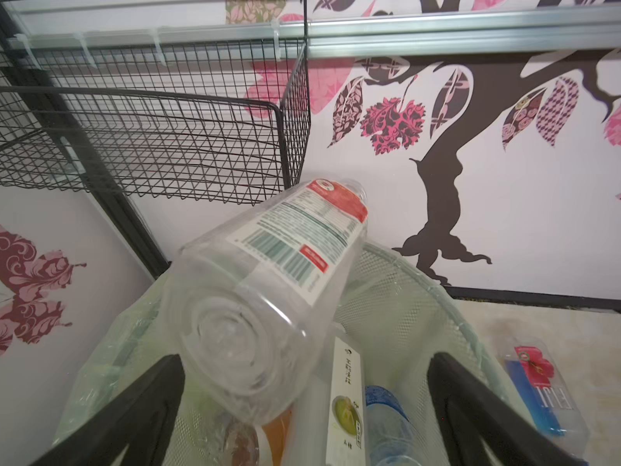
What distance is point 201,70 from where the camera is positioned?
315 mm

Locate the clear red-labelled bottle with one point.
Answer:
[276, 282]

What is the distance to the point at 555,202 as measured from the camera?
423 mm

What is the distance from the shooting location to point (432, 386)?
3.94 inches

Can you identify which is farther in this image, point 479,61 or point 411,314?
point 479,61

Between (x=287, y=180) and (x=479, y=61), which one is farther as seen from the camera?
(x=479, y=61)

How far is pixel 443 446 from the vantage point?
21.8cm

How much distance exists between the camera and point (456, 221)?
0.47 meters

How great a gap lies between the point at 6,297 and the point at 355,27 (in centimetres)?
53.5

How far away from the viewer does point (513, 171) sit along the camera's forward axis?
0.39 m

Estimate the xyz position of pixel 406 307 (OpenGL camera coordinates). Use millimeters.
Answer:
(83, -60, -232)

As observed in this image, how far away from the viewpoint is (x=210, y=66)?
308 millimetres

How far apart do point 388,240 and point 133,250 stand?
53.3 centimetres

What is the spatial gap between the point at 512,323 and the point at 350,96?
0.47 meters

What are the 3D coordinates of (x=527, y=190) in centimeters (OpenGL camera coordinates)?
(33.7, 6.3, -41.3)

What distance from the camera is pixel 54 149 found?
0.37 meters

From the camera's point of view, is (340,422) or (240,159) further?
(240,159)

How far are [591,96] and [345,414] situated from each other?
1.423ft
